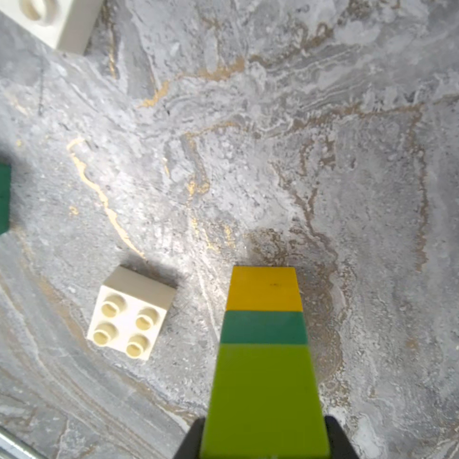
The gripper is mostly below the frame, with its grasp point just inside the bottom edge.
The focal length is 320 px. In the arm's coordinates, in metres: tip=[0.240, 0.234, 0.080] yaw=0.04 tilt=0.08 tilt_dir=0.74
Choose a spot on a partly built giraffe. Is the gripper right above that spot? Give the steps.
Partly built giraffe: at (265, 352)
Going straight down, the gripper lands at: (269, 436)
Gap right in the image ~ 0.000 m
Gap up in the image ~ 0.017 m
Image right, in the arm's axes = (cos(yaw), sin(yaw)) = (cos(0.04), sin(0.04)) = (0.999, 0.040)
Image up, in the arm's axes = (-sin(yaw), cos(yaw)) = (-0.040, 0.999)
Move = gap right * image right + gap up * image up = 0.000 * (0.999, 0.040) + 0.017 * (-0.040, 0.999) = (-0.001, 0.017) m
New position = tip + move = (0.240, 0.234) + (-0.001, 0.017) = (0.239, 0.251) m
Length of the move = sqrt((-0.001)**2 + 0.017**2) = 0.017 m
Lined up (within 0.02 m)? 0.017 < 0.02, so yes
